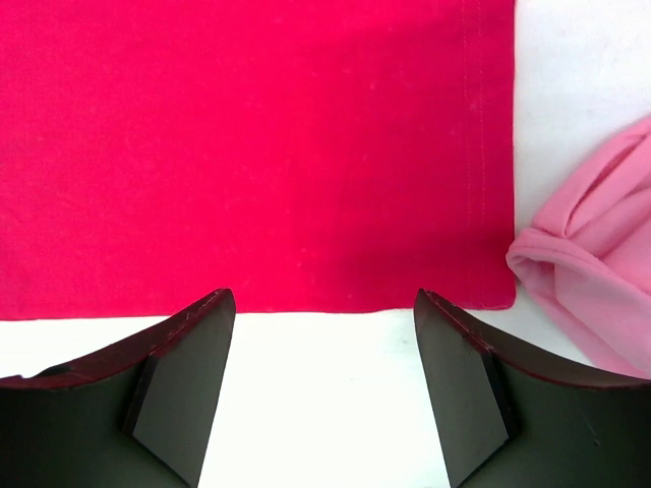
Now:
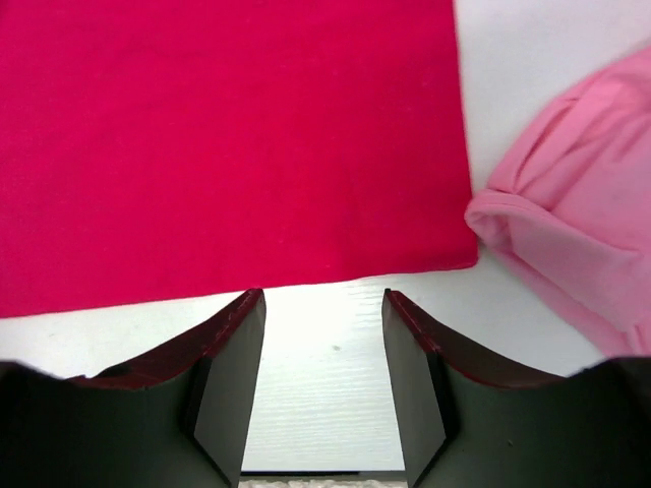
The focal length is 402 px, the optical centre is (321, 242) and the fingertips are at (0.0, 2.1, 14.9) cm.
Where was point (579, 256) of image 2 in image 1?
[633, 314]
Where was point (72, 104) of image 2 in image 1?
[75, 98]
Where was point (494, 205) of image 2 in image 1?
[541, 250]
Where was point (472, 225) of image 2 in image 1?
[513, 267]
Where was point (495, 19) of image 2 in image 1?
[559, 39]
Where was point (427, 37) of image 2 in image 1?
[480, 54]
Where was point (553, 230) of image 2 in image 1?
[607, 283]
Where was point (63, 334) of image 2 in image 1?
[57, 342]
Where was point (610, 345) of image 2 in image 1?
out of view
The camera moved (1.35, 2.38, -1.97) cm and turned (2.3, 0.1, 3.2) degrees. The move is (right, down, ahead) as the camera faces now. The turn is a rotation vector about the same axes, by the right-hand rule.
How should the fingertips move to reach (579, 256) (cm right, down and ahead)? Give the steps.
Same point in image 1: (633, 314)
Lens distortion: small
Without the rotation = (633, 314) rotated by (-2.3, -0.1, -3.2) degrees = (638, 313)
Disparity in x = 638 - 579 = 59 px
Pixels from centre = 638 - 321 = 317 px
Depth = (focal length * move right - pixels from centre * move ahead) / disparity = (402 * 1.35 - 317 * (-1.97)) / 59 = (542.7 - (-624.49)) / 59 = 1167.19 / 59 = 19.8 cm
Right of the camera = (x - centre x) * depth / focal length = (579 - 321) * 19.8 / 402 = 12.7 cm
Down from the camera = (y - centre y) * depth / focal length = (256 - 242) * 19.8 / 402 = 0.7 cm
From the fingertips = (right, down, depth) - fingertips = (12.7, 0.7, 19.8) - (0.0, 2.1, 14.9) = (12.7, -1.4, 4.9) cm
Would the fingertips close on that exact spot? no
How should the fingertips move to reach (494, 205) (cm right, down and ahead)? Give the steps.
Same point in image 1: (541, 250)
Lens distortion: small
Without the rotation = (541, 250) rotated by (-2.3, -0.1, -3.2) degrees = (541, 254)
Disparity in y = 254 - 205 = 49 px
Pixels from centre = 254 - 242 = 12 px
Depth = (focal length * move down - pixels from centre * move ahead) / disparity = (402 * 2.38 - 12 * (-1.97)) / 49 = (956.76 - (-23.64)) / 49 = 980.4 / 49 = 20.0 cm
Right of the camera = (x - centre x) * depth / focal length = (494 - 321) * 20.0 / 402 = 8.6 cm
Down from the camera = (y - centre y) * depth / focal length = (205 - 242) * 20.0 / 402 = -1.8 cm
From the fingertips = (right, down, depth) - fingertips = (8.6, -1.8, 20.0) - (0.0, 2.1, 14.9) = (8.6, -3.9, 5.1) cm
Would the fingertips close on that exact spot? no
